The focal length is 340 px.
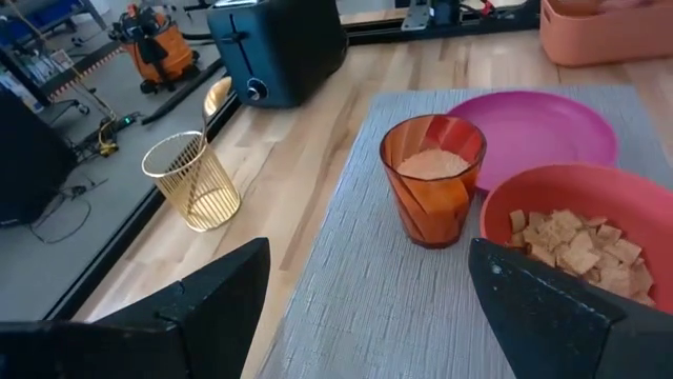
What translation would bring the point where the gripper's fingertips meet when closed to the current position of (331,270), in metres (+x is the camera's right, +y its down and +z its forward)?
(-0.018, 0.062, 0.249)

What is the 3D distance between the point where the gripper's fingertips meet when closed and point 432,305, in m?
0.23

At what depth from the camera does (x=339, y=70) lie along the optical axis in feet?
2.22

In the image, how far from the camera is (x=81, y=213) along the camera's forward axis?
79.59 inches

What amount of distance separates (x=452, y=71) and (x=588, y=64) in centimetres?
19.8

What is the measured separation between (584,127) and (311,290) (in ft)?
1.22

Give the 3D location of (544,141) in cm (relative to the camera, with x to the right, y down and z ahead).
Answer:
(25.1, -6.3, 41.6)

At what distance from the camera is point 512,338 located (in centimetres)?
8.5

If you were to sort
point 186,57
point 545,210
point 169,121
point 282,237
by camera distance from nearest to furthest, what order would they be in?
point 545,210, point 282,237, point 169,121, point 186,57

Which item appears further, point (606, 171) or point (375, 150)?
point (375, 150)

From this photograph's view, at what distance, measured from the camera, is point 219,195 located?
0.43 m

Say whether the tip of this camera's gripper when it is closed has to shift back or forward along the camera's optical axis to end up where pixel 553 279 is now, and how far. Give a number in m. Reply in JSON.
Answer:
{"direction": "back", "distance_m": 0.034}

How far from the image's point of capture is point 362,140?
500 mm

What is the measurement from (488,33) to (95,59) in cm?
428.2

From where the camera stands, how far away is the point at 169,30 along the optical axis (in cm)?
290.6

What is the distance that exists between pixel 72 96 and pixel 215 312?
13.415ft

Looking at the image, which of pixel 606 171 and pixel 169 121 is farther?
pixel 169 121

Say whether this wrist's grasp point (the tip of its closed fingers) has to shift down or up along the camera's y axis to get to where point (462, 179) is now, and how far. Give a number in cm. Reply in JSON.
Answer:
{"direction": "up", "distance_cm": 3.0}

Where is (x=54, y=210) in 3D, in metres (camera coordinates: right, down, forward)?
(-1.782, 0.108, 2.103)

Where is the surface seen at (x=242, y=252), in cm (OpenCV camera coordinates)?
(-2.7, 1.6, 9.3)

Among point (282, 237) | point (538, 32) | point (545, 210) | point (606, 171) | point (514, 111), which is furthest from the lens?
point (538, 32)

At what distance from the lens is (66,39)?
3948mm

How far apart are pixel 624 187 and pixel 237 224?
40.4 centimetres

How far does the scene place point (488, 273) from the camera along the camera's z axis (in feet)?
0.31

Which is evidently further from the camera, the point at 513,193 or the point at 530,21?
the point at 530,21

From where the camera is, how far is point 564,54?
51.3 centimetres

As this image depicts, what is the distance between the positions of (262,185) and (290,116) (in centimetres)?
16.7
